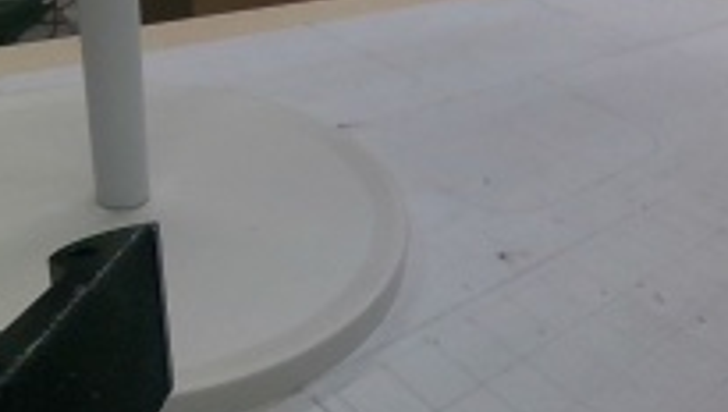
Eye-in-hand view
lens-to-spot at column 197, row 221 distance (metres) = 0.282
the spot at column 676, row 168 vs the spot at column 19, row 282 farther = spot at column 676, row 168
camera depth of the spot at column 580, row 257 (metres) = 0.315
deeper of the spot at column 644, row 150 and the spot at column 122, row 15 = spot at column 644, row 150
